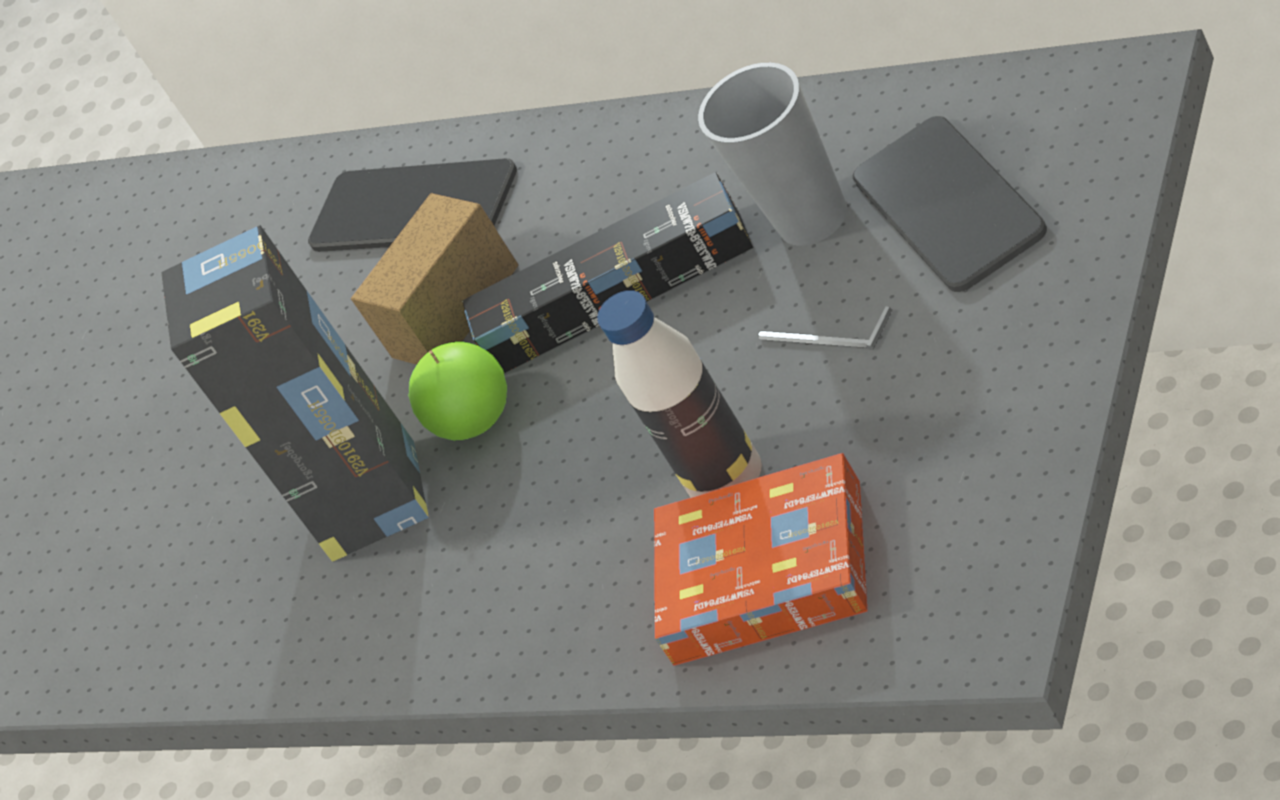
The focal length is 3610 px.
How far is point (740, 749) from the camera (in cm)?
288.0
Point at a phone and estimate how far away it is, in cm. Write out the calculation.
Position in the image: (949, 203)
Endpoints: (906, 241), (991, 165)
Apparent size = sqrt((991 - 906)^2 + (241 - 165)^2) = 114 px
True size ≈ 7.2 cm
Distance from the camera = focal length * true size / apparent size = 3610 * 7.2 / 114 = 228.0 cm
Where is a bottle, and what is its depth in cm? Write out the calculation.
Position in the image: (676, 398)
Endpoints: (638, 415), (708, 372)
Apparent size = sqrt((708 - 638)^2 + (415 - 372)^2) = 82 px
True size ≈ 4.8 cm
Distance from the camera = focal length * true size / apparent size = 3610 * 4.8 / 82 = 211.3 cm
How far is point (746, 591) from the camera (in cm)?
205.6
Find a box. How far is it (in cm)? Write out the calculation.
Position in the image: (607, 269)
Endpoints: (474, 340), (737, 208)
Apparent size = sqrt((737 - 474)^2 + (340 - 208)^2) = 294 px
True size ≈ 18.7 cm
Distance from the camera = focal length * true size / apparent size = 3610 * 18.7 / 294 = 229.6 cm
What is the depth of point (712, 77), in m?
2.85
